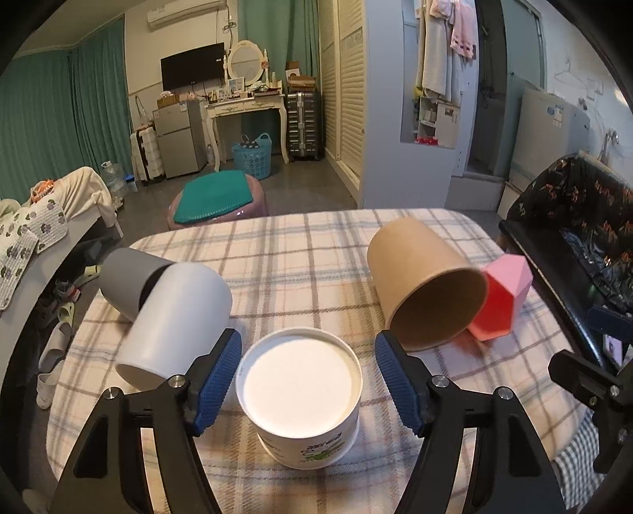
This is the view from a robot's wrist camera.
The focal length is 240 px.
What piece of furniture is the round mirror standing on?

A white dressing table

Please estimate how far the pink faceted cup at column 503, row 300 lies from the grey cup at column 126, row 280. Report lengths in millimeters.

315

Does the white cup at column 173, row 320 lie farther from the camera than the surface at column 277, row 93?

no

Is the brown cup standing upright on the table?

No, the brown cup is lying on its side.

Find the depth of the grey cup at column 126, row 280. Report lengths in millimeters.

168

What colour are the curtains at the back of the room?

Green

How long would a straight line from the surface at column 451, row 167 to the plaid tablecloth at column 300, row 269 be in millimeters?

1468

